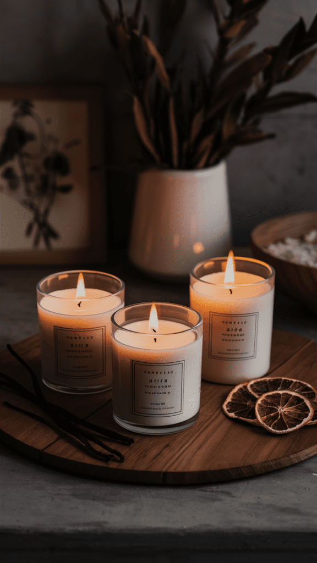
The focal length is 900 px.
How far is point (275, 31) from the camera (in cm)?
104.3
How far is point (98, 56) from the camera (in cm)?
103.2
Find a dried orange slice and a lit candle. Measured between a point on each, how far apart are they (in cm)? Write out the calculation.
Dried orange slice: at (280, 386), depth ≈ 76.4 cm
Lit candle: at (233, 318), depth ≈ 75.0 cm
Offset across the image ≈ 7.1 cm
Depth offset = 76.4 − 75.0 = 1.4 cm
Distance = √(offset across the image² + depth offset²) = √(7.1² + 1.4²) = 7.2 cm
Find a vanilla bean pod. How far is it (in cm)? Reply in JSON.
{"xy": [63, 410], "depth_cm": 72.0}
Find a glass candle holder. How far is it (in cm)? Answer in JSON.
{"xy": [156, 368], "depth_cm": 67.8}
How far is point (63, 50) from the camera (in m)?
1.03
